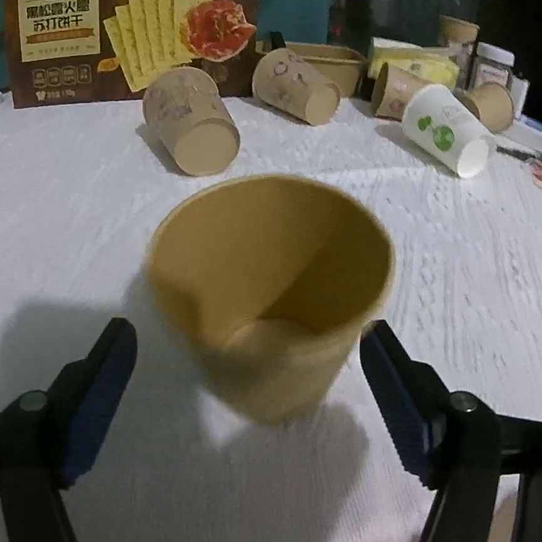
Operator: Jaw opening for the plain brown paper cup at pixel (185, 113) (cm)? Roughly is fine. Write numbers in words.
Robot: Six centimetres
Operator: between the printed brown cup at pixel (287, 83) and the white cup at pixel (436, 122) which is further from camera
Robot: The printed brown cup
